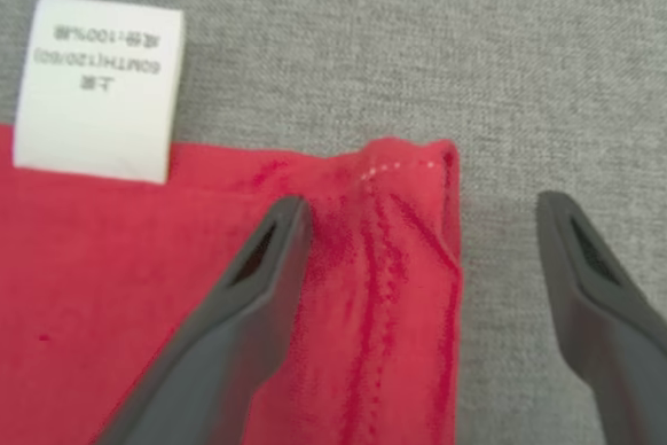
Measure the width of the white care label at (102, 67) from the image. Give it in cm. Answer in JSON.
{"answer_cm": 2.7}
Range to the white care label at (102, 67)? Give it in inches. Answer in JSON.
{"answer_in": 4.0}
